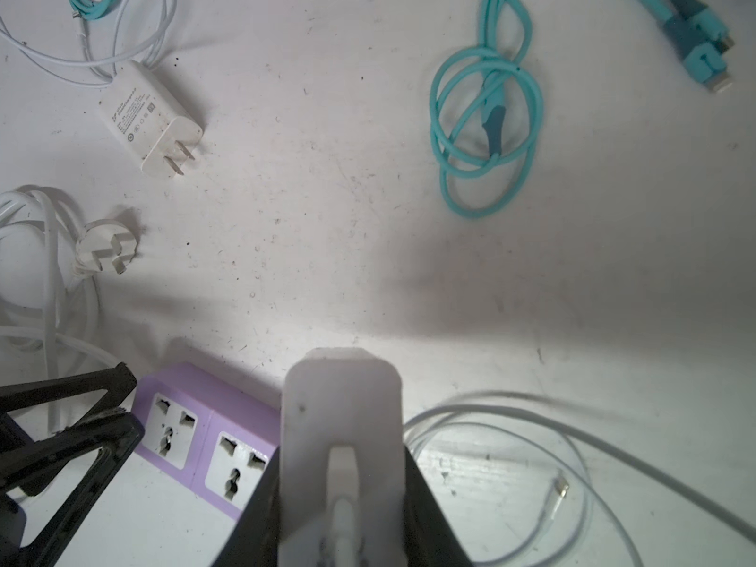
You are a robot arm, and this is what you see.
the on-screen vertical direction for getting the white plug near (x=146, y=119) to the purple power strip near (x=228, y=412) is down
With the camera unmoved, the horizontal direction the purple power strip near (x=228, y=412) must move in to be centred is right.
